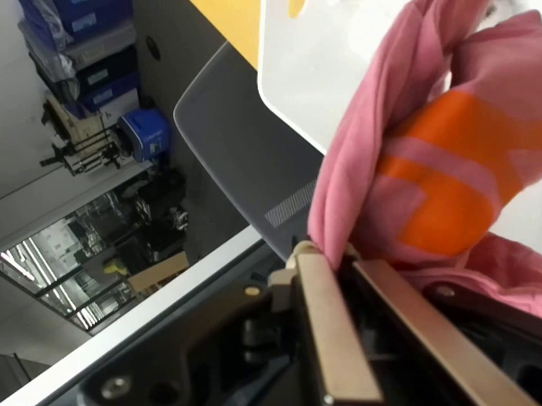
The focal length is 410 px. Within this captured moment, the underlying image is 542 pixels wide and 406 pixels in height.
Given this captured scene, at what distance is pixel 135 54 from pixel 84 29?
62.2cm

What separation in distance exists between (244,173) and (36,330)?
6.077m

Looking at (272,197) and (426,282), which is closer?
(426,282)

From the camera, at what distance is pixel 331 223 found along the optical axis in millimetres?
137

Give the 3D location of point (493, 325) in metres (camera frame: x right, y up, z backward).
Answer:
(0.057, -0.032, -0.111)

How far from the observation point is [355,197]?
5.40 inches

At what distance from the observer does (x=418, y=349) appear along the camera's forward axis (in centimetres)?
9.3

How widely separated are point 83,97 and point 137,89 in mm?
575

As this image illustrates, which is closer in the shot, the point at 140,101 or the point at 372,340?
the point at 372,340

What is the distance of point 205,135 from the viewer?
0.856 metres

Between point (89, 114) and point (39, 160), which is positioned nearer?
point (89, 114)

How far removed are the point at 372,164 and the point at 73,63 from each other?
3.730 m

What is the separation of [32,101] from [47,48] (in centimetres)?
84.2

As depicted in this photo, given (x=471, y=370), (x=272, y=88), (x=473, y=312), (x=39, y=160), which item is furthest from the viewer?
(x=39, y=160)

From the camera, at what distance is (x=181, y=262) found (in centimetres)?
585.0

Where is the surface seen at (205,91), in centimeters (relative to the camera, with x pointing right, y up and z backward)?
(-13.4, 23.0, -84.5)

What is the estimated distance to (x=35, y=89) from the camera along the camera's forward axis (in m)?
3.744

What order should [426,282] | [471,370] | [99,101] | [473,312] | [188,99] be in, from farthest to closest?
[99,101], [188,99], [426,282], [473,312], [471,370]

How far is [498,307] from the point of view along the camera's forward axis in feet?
0.389

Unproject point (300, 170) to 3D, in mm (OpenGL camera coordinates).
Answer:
(58, 67, -849)

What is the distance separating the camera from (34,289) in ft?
17.190

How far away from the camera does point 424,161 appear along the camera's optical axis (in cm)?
13.7

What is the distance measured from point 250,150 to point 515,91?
0.726 metres
